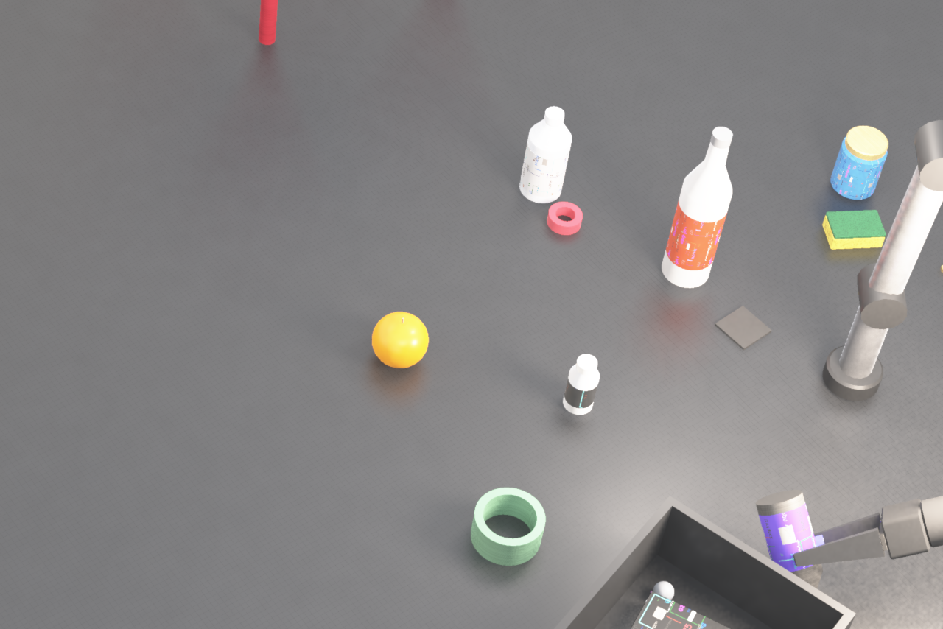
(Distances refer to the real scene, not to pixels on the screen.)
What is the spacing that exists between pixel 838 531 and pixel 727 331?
457 millimetres

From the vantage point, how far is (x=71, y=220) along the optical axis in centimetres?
351.9

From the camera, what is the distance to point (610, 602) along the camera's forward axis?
3.13 m

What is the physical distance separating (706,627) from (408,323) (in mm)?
636

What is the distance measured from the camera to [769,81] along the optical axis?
12.848 feet

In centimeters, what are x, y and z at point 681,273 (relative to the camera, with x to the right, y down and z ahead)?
(32.7, -6.4, 355.3)

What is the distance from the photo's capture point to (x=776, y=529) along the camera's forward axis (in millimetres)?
3121

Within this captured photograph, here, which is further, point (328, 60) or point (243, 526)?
point (328, 60)

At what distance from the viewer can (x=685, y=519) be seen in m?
3.14

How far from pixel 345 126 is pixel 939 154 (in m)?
1.06

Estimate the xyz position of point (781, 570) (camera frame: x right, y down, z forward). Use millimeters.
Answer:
(420, 347, 3084)

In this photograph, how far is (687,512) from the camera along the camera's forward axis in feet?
10.27

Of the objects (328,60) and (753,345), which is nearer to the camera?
(753,345)

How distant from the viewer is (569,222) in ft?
11.85

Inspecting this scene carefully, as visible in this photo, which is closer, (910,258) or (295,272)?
(910,258)

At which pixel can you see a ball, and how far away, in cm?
(664, 589), 315.0 cm

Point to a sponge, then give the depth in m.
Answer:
(854, 229), 3.658 m

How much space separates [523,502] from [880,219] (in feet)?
2.82

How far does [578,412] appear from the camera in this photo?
11.075 feet
